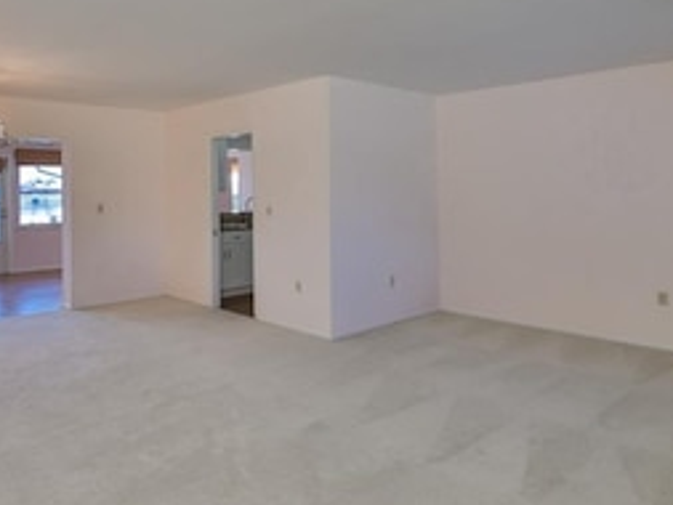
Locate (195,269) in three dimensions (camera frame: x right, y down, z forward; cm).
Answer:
(-177, 16, 654)

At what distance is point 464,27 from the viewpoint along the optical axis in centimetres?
376

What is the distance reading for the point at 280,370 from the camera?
14.1 feet

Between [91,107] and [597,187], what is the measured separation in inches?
201

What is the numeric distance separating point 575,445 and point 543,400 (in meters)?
0.65

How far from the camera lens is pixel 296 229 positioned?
539 cm

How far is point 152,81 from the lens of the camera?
15.5 feet

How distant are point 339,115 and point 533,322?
274 centimetres

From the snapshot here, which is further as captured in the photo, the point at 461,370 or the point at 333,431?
the point at 461,370

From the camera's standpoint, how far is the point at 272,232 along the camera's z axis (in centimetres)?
561

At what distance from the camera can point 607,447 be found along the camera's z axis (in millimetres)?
3442

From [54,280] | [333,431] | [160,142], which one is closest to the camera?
[333,431]

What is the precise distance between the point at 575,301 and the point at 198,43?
414cm

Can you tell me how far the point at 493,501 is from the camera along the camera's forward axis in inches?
110

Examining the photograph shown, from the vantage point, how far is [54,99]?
5.41 metres

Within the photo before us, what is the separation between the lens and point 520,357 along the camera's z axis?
502cm

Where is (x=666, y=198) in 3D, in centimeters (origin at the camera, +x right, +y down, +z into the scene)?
(247, -52, 532)

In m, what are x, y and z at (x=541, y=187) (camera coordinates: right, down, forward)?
(1.76, -0.69, 5.92)

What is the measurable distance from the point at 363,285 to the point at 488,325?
130cm

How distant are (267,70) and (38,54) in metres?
1.85

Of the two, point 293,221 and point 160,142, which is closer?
point 293,221

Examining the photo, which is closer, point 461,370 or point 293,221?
point 461,370

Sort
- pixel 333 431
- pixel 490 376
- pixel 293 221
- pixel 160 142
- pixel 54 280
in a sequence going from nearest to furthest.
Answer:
1. pixel 333 431
2. pixel 490 376
3. pixel 293 221
4. pixel 160 142
5. pixel 54 280
